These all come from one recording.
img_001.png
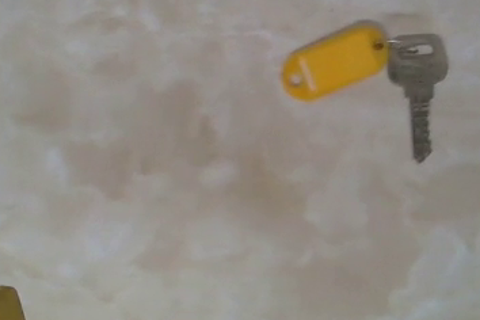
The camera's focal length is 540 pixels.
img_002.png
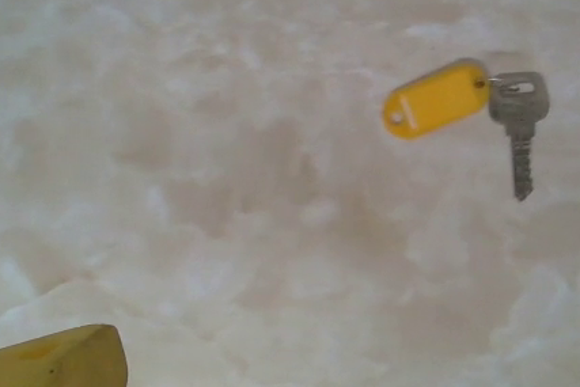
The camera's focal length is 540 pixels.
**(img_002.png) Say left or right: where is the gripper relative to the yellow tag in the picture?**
Left.

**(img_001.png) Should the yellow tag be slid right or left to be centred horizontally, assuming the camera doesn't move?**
Left.

